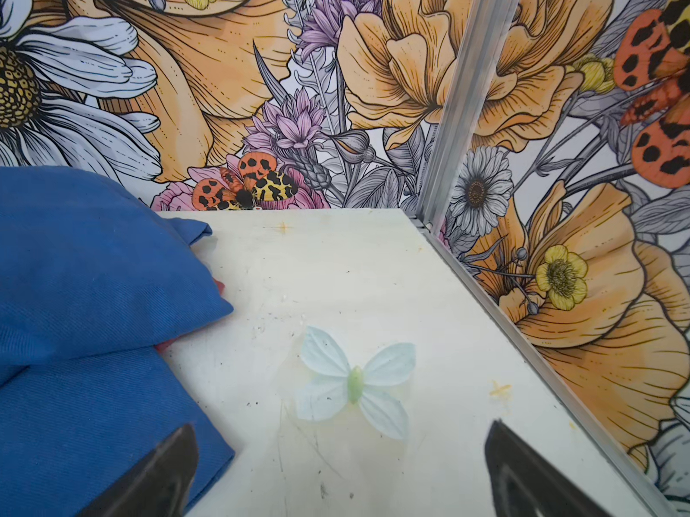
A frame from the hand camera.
Question: Which one is farther, camera-wise: the point at (95, 472) or the point at (296, 343)?
a) the point at (95, 472) b) the point at (296, 343)
Answer: b

Question: Can you tell if the point at (303, 135) is more than 0.3 m away from the camera?
a) Yes b) No
Answer: a

Question: Camera distance of the point at (615, 65)?
a) 0.400 m b) 0.263 m c) 0.173 m d) 0.114 m
Answer: b

Question: How far from the camera would you say the point at (601, 116) is?
a) 0.065 m b) 0.170 m c) 0.105 m d) 0.275 m
Answer: d

Question: depth of the point at (98, 32)
a) 0.314 m b) 0.211 m
Answer: a

Question: Tell me the distance from the camera to the point at (524, 155).
a) 1.666 m b) 0.352 m c) 0.591 m d) 0.993 m
Answer: b

Question: Find the distance between the point at (296, 343) and the point at (98, 32).
a) 0.373 m b) 0.550 m c) 0.811 m d) 1.196 m
Answer: a

